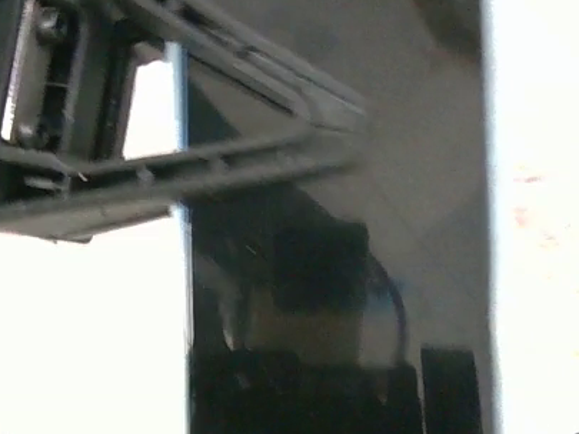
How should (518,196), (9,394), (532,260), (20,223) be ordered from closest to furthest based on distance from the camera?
(20,223) < (532,260) < (518,196) < (9,394)

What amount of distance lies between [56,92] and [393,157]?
2.89 inches

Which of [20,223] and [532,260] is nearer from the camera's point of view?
[20,223]

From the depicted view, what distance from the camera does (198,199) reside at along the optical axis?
122 millimetres

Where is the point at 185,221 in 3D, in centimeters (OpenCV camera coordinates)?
(-2.3, 0.1, 12.6)

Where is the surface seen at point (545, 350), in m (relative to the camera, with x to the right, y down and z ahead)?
(0.143, 0.075, 0.310)

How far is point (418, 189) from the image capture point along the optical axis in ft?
0.41

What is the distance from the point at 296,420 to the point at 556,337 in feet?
0.80

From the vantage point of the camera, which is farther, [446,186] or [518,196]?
[518,196]

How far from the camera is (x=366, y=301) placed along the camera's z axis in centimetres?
12.5

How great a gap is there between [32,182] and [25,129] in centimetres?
1.0

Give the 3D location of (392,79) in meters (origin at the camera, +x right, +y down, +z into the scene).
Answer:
(0.023, -0.030, 0.127)

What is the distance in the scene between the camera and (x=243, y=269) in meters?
0.13

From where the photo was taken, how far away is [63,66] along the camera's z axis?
0.12 metres

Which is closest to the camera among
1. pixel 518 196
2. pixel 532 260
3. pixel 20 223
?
pixel 20 223

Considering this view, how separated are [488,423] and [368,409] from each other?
0.03 metres

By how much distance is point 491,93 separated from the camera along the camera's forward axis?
0.411 feet

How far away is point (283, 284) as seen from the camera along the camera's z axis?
126 millimetres

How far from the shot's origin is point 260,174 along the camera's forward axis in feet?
0.39

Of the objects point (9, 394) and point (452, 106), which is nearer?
point (452, 106)

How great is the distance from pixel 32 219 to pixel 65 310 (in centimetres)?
37.2

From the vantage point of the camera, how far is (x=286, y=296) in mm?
126

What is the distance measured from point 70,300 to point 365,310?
0.39m
